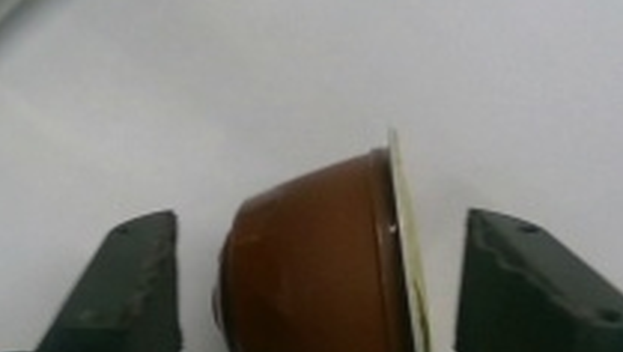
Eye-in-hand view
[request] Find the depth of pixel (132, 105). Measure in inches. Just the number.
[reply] 5.9
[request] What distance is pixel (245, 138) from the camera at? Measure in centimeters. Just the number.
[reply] 15.0
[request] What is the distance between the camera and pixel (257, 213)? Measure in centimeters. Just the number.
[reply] 9.1
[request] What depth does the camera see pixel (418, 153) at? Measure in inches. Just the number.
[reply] 6.0
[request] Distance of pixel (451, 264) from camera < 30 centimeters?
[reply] Yes.
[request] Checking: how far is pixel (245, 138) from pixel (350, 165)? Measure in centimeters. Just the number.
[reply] 5.9
